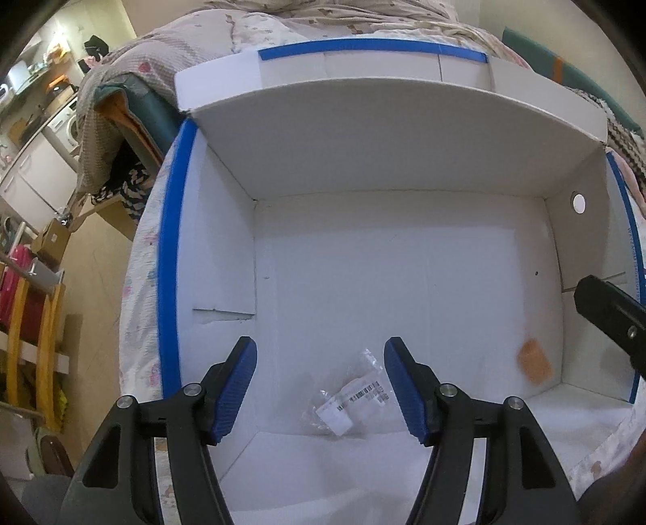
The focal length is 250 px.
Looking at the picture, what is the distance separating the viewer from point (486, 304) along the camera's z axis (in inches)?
7.17

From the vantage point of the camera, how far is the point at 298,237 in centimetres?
21.1

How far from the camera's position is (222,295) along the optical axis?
0.148 metres

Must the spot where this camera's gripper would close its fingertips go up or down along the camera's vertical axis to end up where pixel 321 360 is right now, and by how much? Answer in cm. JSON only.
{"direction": "down", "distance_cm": 3.3}

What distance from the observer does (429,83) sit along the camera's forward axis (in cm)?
9.2

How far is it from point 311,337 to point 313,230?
90mm

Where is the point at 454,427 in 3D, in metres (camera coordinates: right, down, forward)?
(0.039, 0.045, 0.055)

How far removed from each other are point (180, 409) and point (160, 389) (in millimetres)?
187

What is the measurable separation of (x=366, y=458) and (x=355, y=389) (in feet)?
0.184

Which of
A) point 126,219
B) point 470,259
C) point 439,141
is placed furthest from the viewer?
point 126,219

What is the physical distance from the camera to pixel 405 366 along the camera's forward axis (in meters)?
0.088

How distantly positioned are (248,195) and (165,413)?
18.8 centimetres

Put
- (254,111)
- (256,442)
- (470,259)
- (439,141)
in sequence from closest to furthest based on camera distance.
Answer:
(254,111) → (439,141) → (256,442) → (470,259)

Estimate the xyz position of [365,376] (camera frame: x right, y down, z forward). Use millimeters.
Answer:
(34, 78, 177)

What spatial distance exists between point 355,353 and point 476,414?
0.131 meters

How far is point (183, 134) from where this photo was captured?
105mm

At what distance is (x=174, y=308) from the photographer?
0.318ft

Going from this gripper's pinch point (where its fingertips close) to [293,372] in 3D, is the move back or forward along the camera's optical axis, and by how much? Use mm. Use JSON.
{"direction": "forward", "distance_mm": 60}

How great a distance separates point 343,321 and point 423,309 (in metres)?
0.066

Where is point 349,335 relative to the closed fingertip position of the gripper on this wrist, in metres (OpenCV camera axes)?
(0.023, 0.013, 0.061)

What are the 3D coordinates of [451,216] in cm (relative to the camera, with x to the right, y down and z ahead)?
(11.9, -5.3, 20.0)

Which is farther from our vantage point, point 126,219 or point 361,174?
point 126,219

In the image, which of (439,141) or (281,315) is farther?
(281,315)

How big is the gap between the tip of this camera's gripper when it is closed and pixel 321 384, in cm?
7.5

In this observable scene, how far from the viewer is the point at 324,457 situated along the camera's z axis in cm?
14.8

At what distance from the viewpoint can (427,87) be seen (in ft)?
0.309

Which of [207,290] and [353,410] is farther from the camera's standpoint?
[353,410]
